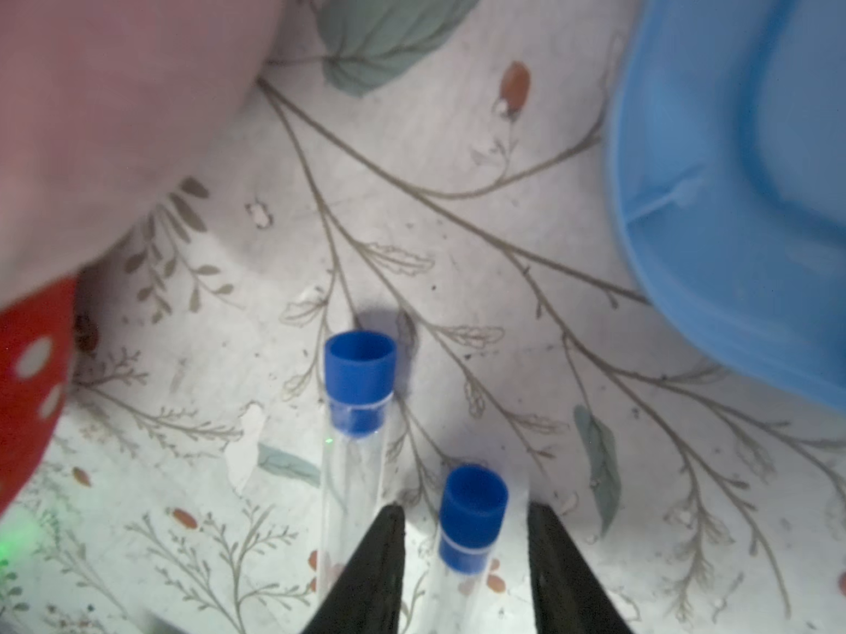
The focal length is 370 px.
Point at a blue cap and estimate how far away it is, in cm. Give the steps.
Position in the image: (475, 490)
Edge pixels: (439, 511), (500, 527)
Apparent size = √((500 - 439)² + (527 - 511)²) = 63 px
Physical size ≈ 1.5 cm
Distance from the camera = focal length · physical size / apparent size = 370 · 1.5 / 63 = 8.8 cm
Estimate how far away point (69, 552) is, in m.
0.13
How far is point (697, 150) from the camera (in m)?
0.07
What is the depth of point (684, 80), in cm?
6.1
